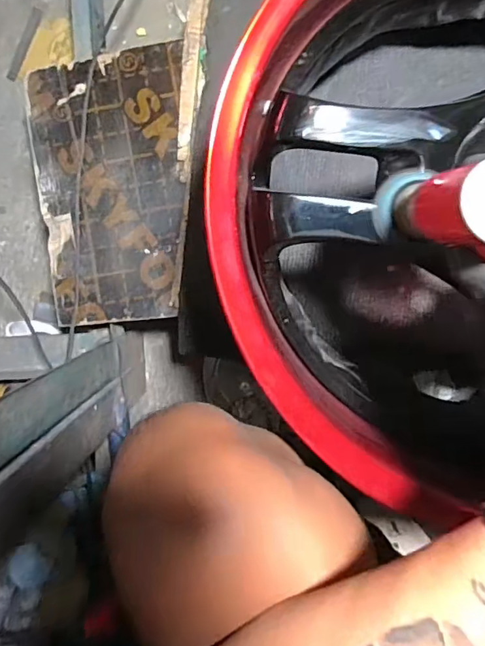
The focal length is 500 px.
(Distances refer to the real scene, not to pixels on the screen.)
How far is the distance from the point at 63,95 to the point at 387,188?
0.42m

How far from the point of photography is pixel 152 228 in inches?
21.78

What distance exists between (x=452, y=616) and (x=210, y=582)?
0.11 m

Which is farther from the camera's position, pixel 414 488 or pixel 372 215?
pixel 414 488

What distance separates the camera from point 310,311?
1.811ft

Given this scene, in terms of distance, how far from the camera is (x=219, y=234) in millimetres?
328

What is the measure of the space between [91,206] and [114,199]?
0.03 meters

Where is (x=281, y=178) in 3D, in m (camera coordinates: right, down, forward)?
(0.042, -0.159, 0.522)

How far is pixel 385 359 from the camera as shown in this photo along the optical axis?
0.56 m

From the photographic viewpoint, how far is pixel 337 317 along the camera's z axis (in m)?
0.55

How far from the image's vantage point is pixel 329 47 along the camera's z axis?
0.40m

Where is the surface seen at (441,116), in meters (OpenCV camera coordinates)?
(0.130, -0.136, 0.311)

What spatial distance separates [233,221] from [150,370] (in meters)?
0.46

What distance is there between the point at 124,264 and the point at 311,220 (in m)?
0.30

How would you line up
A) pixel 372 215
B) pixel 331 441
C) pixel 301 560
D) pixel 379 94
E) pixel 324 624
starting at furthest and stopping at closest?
pixel 379 94 → pixel 331 441 → pixel 372 215 → pixel 301 560 → pixel 324 624

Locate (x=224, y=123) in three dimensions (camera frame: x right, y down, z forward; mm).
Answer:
(-12, -136, 318)

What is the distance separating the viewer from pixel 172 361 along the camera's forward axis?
74.2 centimetres

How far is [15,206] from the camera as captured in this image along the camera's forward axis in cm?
72.8

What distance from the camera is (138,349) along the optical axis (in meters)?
0.74

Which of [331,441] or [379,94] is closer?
[331,441]

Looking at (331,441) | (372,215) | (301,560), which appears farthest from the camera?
(331,441)

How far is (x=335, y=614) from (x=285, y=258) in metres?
0.35

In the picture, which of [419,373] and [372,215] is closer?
[372,215]
